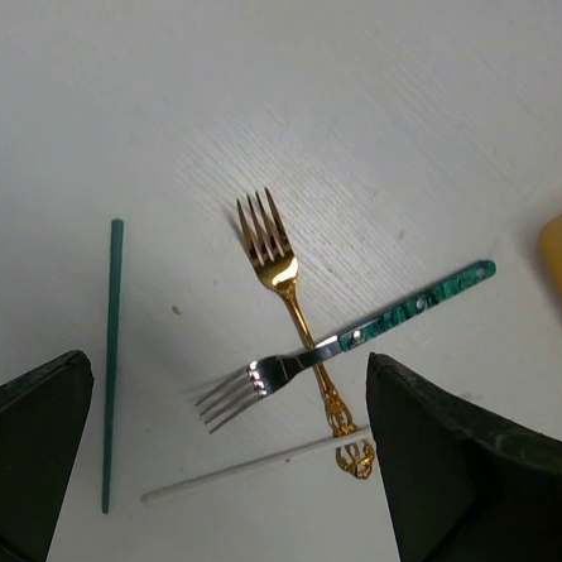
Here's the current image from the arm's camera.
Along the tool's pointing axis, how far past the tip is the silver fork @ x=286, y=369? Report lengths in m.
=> 0.090 meters
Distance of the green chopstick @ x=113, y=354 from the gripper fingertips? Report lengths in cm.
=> 18.1 centimeters
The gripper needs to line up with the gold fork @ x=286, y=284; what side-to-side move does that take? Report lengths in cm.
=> 3.1 centimeters to the right
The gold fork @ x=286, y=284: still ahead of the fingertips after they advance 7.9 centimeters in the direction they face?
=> Yes
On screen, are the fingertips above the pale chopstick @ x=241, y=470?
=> Yes
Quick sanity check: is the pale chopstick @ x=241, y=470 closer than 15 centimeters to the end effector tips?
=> No
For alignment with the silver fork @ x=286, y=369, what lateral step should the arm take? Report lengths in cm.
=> 3.1 centimeters to the right
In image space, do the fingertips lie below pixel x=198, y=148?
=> Yes
